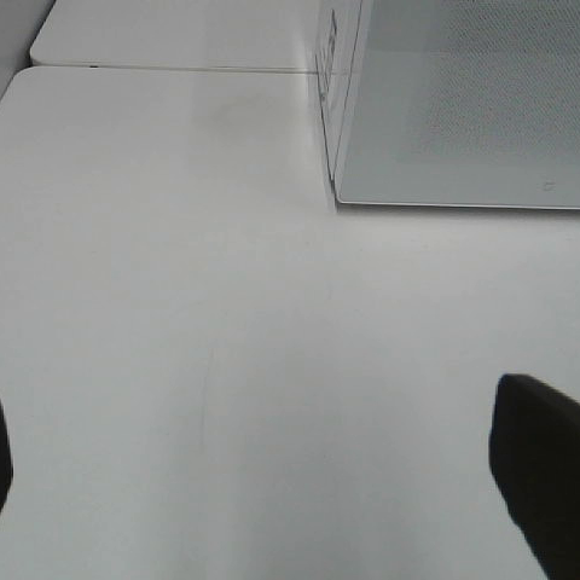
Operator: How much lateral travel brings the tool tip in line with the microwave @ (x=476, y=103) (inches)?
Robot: Right: 7.0 in
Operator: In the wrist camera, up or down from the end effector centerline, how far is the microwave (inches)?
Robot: Up: 1.0 in
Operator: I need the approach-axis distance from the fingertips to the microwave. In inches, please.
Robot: Approx. 14.1 in
